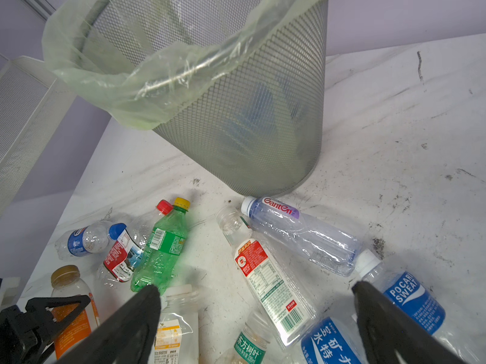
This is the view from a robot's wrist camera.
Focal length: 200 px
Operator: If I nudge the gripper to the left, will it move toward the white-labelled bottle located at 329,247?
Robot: nope
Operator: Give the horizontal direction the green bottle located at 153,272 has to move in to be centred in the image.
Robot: right
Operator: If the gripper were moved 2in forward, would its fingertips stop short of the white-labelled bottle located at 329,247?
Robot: yep
